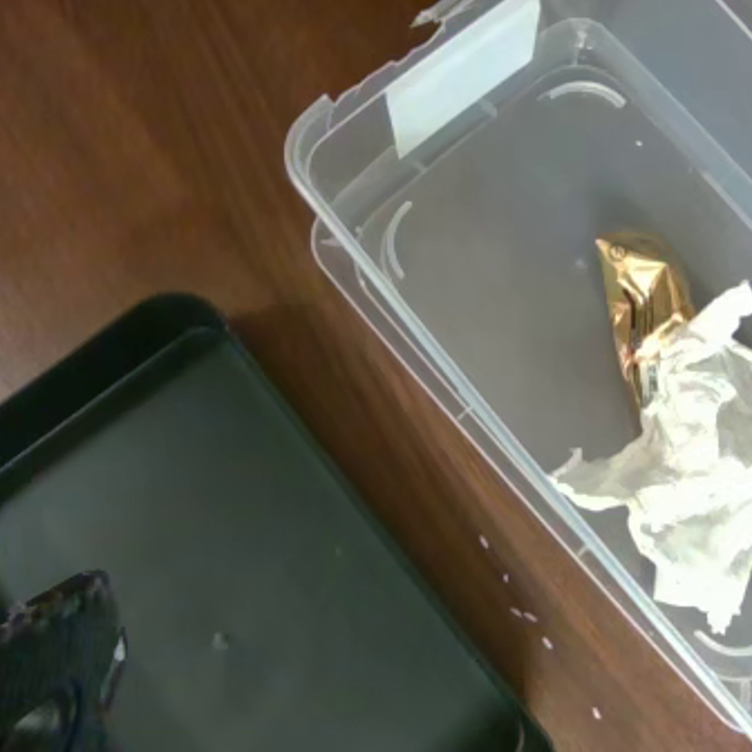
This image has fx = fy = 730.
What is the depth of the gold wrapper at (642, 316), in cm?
33.4
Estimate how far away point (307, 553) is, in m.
0.336
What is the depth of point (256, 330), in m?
0.349
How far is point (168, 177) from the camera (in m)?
0.356
